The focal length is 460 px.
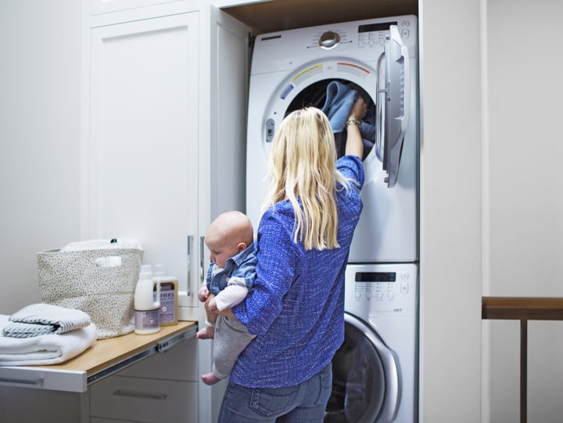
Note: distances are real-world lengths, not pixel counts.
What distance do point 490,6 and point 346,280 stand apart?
156cm

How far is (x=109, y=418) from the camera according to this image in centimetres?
190

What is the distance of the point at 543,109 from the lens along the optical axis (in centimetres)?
222

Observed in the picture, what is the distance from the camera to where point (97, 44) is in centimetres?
197

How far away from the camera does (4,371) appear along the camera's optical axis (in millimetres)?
1320

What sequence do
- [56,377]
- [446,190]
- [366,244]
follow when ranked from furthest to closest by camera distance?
[366,244] > [446,190] > [56,377]

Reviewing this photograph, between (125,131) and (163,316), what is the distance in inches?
30.5

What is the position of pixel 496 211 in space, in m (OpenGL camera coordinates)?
(1.05, 0.00, -2.25)

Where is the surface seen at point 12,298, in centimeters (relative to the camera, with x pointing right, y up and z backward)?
(-102, -33, -176)

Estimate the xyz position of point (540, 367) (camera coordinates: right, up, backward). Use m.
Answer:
(1.25, -0.75, -2.22)

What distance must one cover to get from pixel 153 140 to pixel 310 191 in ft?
2.76

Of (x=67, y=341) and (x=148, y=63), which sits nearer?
(x=67, y=341)

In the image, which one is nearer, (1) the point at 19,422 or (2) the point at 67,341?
(2) the point at 67,341

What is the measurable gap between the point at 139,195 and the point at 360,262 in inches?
36.8

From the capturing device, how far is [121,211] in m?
1.93

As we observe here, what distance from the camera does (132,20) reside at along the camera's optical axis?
6.27ft

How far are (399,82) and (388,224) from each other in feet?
1.80

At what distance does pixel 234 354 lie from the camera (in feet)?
4.57

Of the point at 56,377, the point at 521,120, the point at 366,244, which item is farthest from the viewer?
the point at 521,120

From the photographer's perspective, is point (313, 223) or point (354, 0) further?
point (354, 0)

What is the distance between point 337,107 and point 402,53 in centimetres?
49

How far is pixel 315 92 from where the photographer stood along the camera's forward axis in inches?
76.5

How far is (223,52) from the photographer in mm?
1912
